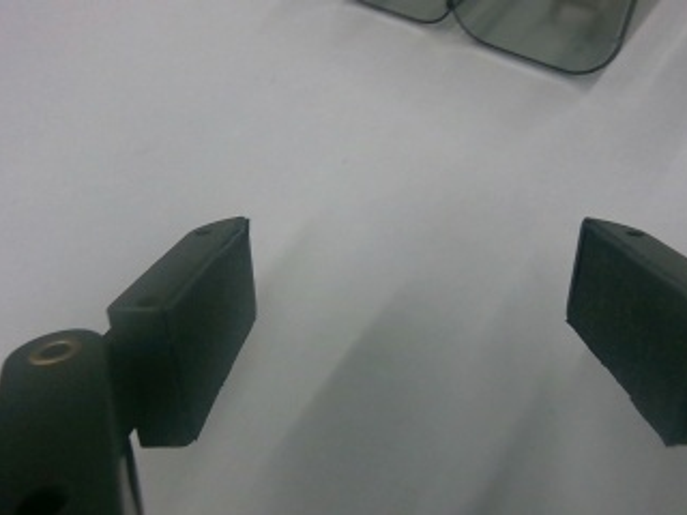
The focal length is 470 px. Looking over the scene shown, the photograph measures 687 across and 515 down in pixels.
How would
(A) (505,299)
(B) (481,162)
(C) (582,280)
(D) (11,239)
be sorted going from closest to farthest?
(C) (582,280) → (A) (505,299) → (B) (481,162) → (D) (11,239)

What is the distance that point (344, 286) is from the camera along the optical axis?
0.442 ft

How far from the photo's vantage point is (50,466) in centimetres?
5.3

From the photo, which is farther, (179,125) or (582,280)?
(179,125)

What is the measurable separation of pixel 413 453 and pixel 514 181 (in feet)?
0.273

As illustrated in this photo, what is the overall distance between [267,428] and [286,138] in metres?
0.100

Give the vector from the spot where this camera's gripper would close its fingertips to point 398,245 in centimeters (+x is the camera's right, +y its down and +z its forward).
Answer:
(-0.3, -0.5, 2.7)

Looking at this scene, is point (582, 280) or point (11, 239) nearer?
point (582, 280)

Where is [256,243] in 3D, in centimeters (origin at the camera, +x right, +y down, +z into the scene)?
(-2.7, -0.4, 15.0)

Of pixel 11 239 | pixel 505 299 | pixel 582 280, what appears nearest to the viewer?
pixel 582 280

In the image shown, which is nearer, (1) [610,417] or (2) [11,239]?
(1) [610,417]

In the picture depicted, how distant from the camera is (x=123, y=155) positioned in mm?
186

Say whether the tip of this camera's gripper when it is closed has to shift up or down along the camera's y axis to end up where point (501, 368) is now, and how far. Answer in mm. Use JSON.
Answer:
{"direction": "down", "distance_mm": 25}

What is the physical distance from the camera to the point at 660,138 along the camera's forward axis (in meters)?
0.132

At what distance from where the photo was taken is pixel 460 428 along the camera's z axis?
0.355 feet

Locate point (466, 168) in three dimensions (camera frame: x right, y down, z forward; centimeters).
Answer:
(3.9, -2.8, 14.4)

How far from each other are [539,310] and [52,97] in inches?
8.74

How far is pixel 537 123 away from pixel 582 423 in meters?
0.093

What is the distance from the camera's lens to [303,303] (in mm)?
135

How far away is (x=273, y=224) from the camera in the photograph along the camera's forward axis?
0.152 metres

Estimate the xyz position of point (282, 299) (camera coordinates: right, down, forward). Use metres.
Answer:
(-0.017, 0.012, 0.137)

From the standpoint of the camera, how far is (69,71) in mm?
224

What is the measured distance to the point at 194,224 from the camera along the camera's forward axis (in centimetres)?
16.0

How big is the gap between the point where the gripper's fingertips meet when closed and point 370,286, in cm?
2.6

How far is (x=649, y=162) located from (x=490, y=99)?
0.178ft

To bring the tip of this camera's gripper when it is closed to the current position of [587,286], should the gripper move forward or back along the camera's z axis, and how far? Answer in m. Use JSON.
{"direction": "back", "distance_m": 0.018}

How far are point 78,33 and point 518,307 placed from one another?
0.246m
